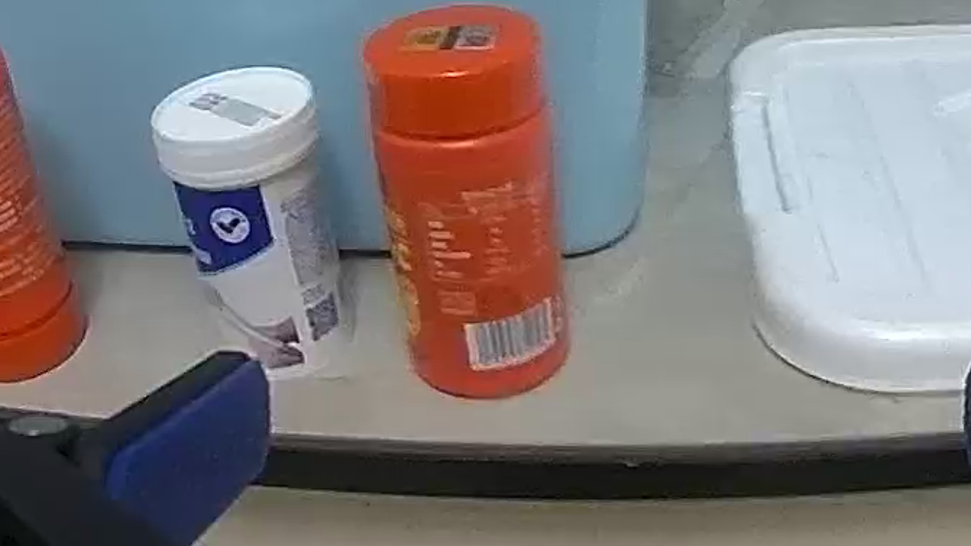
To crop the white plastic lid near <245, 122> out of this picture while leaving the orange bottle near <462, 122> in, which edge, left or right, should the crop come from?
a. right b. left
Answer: b.
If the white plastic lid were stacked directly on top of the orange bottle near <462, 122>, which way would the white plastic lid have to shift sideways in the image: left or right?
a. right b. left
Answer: a.
